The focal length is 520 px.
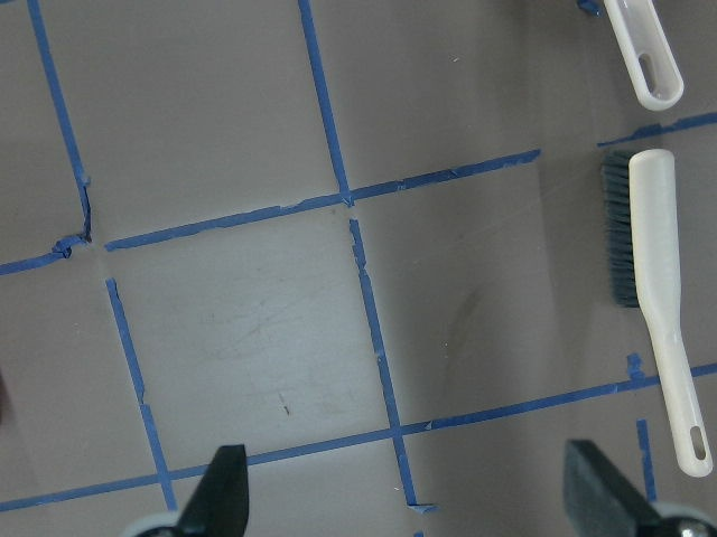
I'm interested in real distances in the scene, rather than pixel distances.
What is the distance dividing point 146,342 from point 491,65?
1.370 feet

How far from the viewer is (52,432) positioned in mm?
519

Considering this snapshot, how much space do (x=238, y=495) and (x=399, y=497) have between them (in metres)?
0.433

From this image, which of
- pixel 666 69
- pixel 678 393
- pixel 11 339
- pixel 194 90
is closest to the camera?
pixel 666 69

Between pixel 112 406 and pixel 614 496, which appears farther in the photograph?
pixel 112 406

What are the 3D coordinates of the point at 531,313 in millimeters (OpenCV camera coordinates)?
(164, 42, 501)

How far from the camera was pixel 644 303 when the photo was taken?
44.7cm

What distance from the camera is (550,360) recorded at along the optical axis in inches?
19.95

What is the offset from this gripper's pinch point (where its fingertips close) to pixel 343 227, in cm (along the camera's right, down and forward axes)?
(-3.0, -9.8, 33.0)

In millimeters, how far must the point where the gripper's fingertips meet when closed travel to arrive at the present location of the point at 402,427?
370

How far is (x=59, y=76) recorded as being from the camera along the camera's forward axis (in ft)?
1.554

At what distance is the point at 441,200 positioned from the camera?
487mm

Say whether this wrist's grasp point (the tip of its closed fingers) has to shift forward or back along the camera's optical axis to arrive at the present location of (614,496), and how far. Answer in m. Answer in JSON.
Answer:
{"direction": "back", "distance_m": 0.044}

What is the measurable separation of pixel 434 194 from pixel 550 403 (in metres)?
0.236

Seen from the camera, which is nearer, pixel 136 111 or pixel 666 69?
pixel 666 69

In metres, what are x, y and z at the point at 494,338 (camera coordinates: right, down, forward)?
(0.129, 0.066, 0.504)

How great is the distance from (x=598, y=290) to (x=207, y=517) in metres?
0.468

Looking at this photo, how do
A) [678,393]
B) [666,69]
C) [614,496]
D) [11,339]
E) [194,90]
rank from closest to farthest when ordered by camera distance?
[614,496] → [666,69] → [678,393] → [194,90] → [11,339]

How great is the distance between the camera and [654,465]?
521 mm

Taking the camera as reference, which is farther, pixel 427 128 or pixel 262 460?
pixel 262 460

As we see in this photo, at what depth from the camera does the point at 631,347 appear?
506 millimetres

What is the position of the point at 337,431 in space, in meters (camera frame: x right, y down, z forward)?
(-0.024, 0.160, 0.517)

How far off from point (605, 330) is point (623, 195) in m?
0.130

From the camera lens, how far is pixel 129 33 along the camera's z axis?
0.468 metres

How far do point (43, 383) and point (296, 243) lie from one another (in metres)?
0.288

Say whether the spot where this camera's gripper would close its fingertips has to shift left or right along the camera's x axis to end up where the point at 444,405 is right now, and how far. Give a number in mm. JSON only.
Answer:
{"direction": "right", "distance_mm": 69}

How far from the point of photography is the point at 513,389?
511 millimetres
